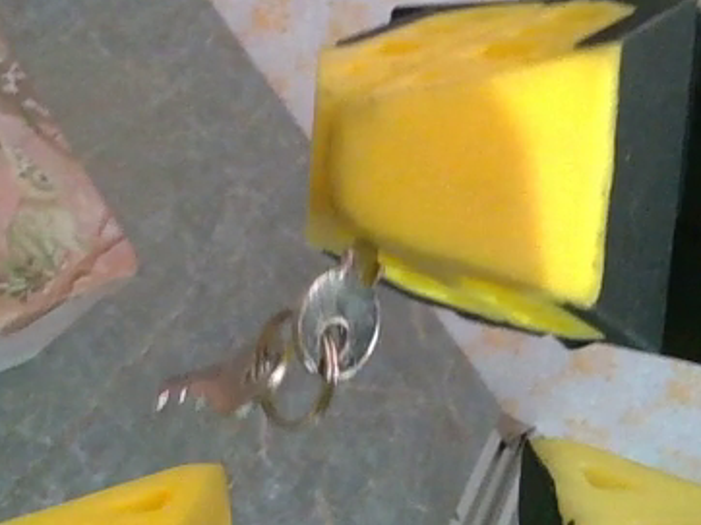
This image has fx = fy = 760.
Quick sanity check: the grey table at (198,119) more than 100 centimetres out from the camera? No.
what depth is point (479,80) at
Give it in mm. Around 85 millimetres.
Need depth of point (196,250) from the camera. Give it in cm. Around 54.5 centimetres.
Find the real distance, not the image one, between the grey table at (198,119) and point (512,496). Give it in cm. Around 43.4 centimetres.
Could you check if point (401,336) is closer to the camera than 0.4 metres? No.
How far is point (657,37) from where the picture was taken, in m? Around 0.104 metres.
